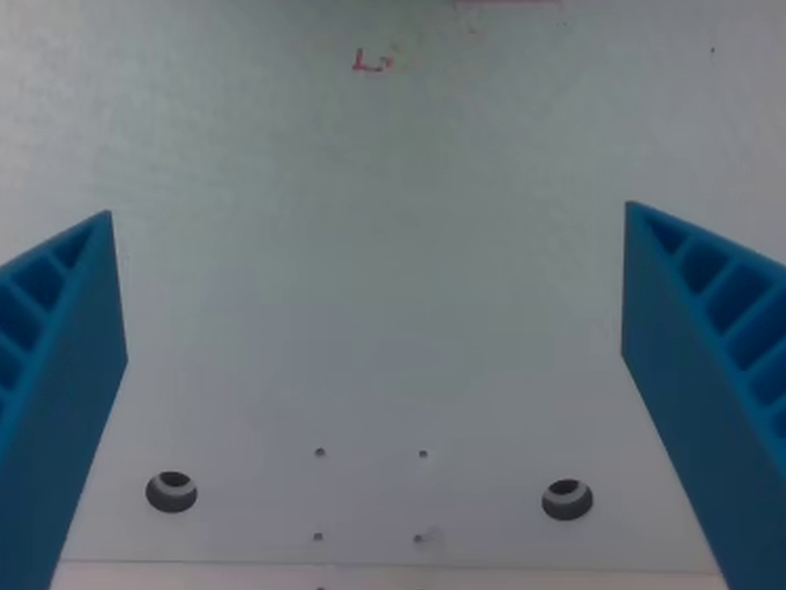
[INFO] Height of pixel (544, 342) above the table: 0 millimeters
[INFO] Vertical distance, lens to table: 375 millimeters
